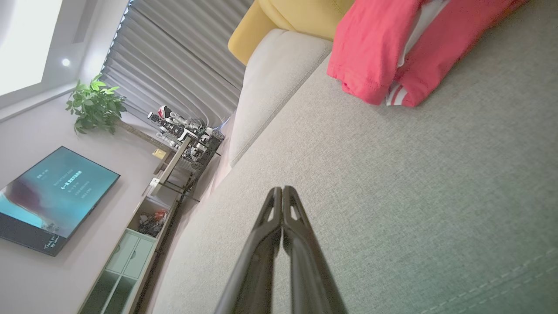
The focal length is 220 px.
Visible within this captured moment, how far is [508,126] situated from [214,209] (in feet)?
1.55

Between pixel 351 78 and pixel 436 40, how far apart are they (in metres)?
0.08

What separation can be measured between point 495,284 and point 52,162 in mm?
3441

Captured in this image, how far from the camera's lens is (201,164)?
9.765 ft

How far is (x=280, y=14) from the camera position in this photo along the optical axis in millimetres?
1440

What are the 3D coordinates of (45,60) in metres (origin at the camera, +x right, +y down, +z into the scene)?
(-3.026, -1.241, 2.646)

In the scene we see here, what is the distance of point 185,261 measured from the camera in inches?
18.01

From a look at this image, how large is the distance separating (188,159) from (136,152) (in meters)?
0.84

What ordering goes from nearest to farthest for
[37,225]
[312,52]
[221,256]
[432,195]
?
[432,195] < [221,256] < [312,52] < [37,225]

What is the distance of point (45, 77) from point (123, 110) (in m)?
0.99

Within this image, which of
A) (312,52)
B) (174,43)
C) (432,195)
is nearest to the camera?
(432,195)

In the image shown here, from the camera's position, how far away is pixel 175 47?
332.9 centimetres

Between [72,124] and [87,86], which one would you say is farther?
[87,86]

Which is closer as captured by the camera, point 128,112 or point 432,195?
point 432,195

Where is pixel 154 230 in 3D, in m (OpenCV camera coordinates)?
(-1.394, 0.838, 2.395)

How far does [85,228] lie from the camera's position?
85.65 inches

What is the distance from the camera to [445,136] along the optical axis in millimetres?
163

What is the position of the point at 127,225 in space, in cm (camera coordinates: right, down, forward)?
(-158.7, 72.9, 222.7)

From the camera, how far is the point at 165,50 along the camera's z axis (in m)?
3.34

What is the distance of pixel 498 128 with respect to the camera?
13.8 centimetres

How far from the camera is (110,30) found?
3.10 m

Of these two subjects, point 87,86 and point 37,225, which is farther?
point 87,86

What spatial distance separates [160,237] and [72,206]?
950mm
